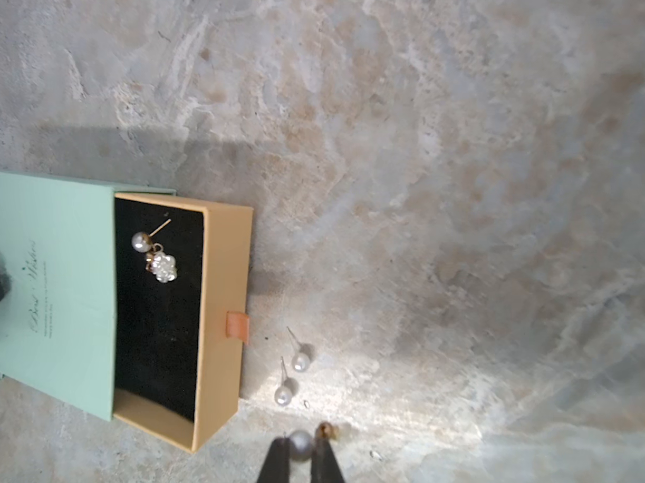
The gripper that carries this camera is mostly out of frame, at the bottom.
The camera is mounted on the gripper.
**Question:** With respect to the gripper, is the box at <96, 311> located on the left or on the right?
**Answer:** left

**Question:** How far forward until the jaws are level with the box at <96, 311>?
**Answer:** about 5.8 cm

